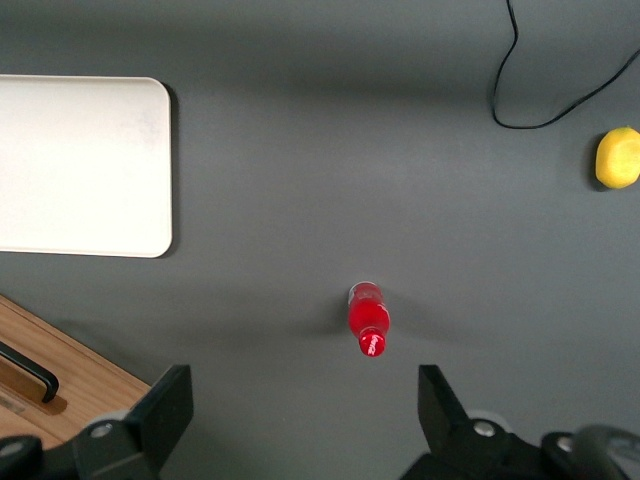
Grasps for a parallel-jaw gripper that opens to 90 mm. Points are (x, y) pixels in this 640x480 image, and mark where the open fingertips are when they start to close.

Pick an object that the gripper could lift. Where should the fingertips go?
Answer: [[342, 321], [403, 340]]

